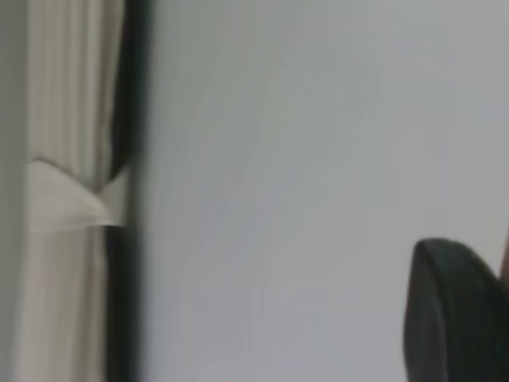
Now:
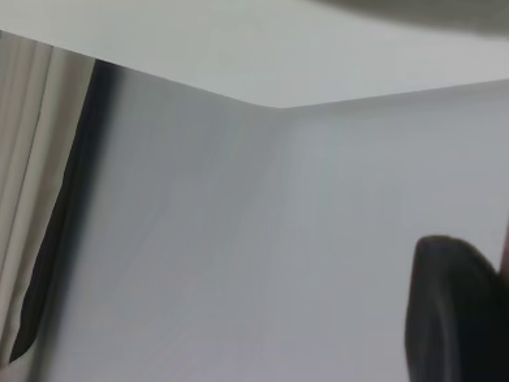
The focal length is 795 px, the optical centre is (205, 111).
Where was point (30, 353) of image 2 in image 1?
[126, 169]
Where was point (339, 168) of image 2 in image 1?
out of view
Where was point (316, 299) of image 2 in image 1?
[422, 1]
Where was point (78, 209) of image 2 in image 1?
[143, 30]
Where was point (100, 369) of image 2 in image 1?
[199, 161]
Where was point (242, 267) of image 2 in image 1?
[333, 8]
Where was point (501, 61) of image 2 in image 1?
out of view
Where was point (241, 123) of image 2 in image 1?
out of view
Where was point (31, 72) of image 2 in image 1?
out of view
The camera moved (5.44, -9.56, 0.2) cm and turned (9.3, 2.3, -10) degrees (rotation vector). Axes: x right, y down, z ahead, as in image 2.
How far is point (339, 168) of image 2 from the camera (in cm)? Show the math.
In image 1: out of view, so can't triangulate
Depth by eye ≈ 59.5 cm
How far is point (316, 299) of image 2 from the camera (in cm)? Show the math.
In image 1: (422, 1)
Lens distortion: small
Corrected for the turn = (422, 1) rotated by (-9.3, -2.3, 10) degrees = (391, 166)
Disparity in y = 166 − 299 = -133 px
Pixels from centre = 166 − 111 = 55 px
Depth = (focal length × move down − pixels from centre × move ahead) / disparity = (795 × (-9.56) − 55 × 0.2) / (-133) = (-7600.2 − 11) / (-133) = -7611.2 / (-133) = 57.2 cm
